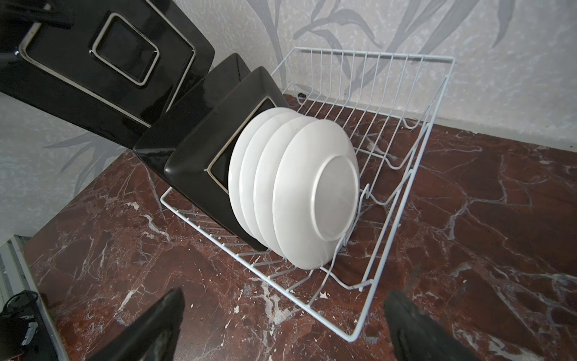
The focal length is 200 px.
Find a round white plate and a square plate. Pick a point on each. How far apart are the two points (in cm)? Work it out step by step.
Round white plate: pixel (315, 192), depth ≈ 24.4 cm
Square plate: pixel (155, 147), depth ≈ 26.1 cm
Offset across the image ≈ 21.0 cm
Depth offset = 26.1 - 24.4 = 1.7 cm
Straight-line distance = sqrt(offset across the image^2 + depth offset^2) = sqrt(21.0^2 + 1.7^2) = 21.1 cm
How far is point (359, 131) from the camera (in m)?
0.468
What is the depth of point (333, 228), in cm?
27.6
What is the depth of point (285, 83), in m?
0.639
